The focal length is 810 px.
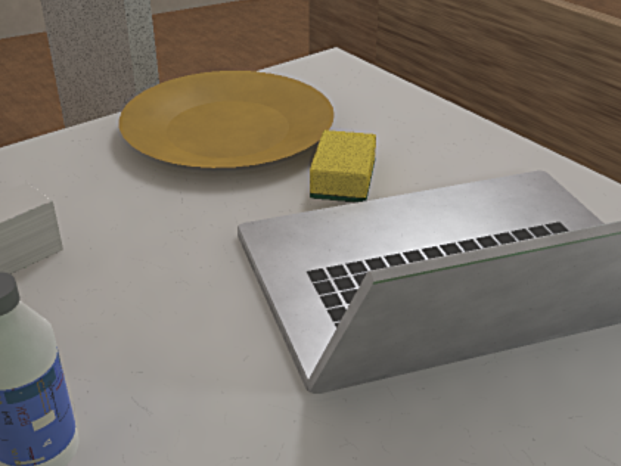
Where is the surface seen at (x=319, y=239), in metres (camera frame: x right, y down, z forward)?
(0.009, 0.006, 0.784)

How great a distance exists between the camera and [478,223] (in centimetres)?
80.7

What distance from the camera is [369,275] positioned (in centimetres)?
43.7

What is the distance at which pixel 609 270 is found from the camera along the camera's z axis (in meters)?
0.54

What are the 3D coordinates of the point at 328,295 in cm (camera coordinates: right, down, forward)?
(1.5, 5.5, 71.1)

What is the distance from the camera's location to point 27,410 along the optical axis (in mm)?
526

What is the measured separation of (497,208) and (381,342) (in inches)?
12.98

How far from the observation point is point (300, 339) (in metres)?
0.67

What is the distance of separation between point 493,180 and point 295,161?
22.2cm

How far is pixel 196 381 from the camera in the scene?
25.29 inches

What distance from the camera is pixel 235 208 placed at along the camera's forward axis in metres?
0.85

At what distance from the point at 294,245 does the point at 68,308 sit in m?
0.21

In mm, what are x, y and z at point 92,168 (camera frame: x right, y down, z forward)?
(-248, -73, 918)

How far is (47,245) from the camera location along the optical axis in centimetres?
77.3

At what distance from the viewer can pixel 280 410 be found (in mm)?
617
